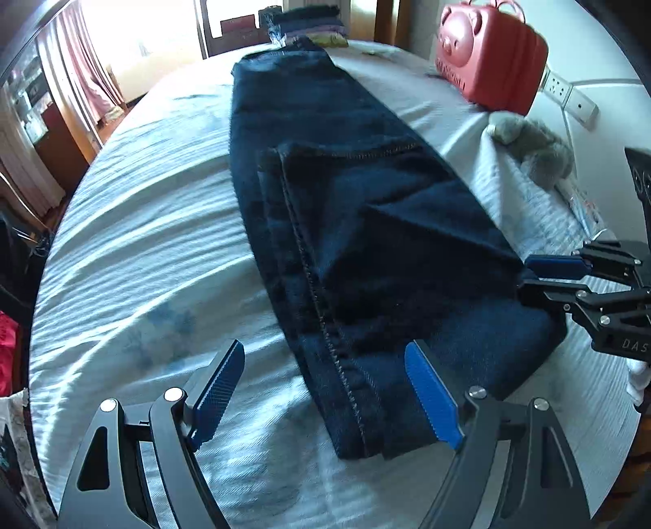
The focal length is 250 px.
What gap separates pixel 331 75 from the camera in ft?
0.985

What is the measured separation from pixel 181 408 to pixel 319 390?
69mm

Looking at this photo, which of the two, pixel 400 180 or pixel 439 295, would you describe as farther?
pixel 400 180

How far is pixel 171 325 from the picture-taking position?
140mm

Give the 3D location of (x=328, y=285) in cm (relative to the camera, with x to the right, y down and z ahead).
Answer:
(0.2, 0.5, 13.5)

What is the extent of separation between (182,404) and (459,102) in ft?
1.777

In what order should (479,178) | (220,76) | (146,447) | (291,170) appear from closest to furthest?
(146,447)
(291,170)
(479,178)
(220,76)

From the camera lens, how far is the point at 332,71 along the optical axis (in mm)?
306

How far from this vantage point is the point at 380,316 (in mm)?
129

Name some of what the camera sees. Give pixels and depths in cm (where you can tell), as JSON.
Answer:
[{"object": "gray fluffy toy", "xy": [536, 147]}, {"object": "big bed", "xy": [134, 252], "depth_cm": 16.9}, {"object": "red case", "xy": [488, 68]}]

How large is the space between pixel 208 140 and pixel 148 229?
14.0 centimetres

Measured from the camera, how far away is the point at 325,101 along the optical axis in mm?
254

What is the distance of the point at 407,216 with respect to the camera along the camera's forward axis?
0.157m

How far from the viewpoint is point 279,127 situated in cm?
21.3

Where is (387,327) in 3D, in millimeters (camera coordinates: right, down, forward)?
(33, 26, 127)

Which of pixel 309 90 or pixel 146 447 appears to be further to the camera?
pixel 309 90

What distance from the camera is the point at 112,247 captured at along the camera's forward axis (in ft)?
0.570

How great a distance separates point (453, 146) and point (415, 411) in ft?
0.914
